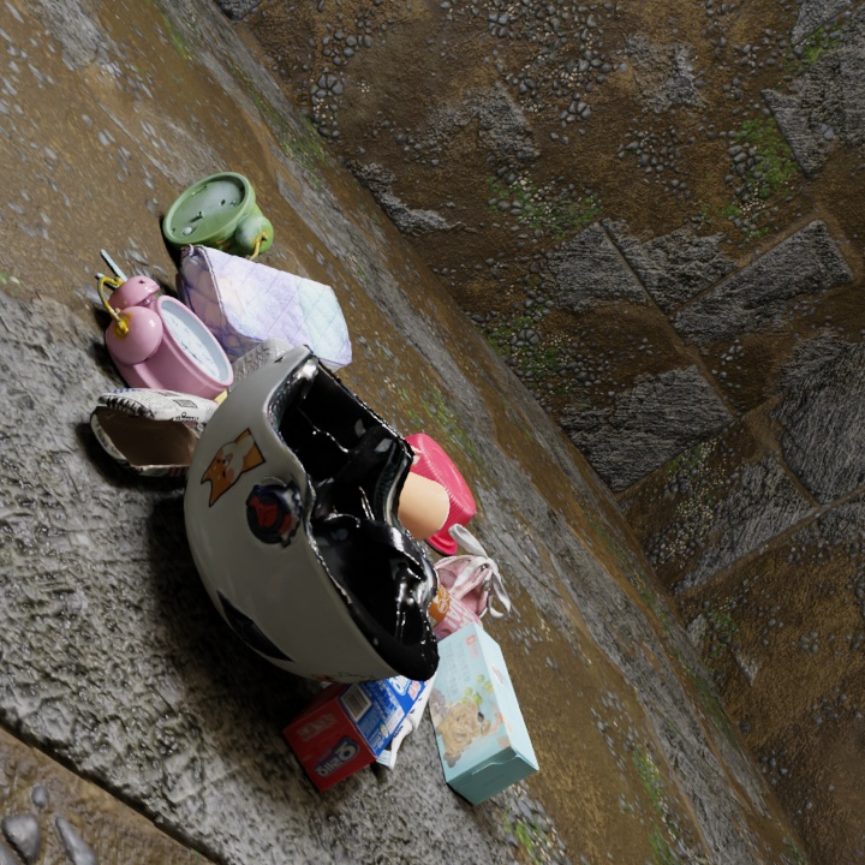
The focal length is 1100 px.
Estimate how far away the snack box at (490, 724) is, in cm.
108.4
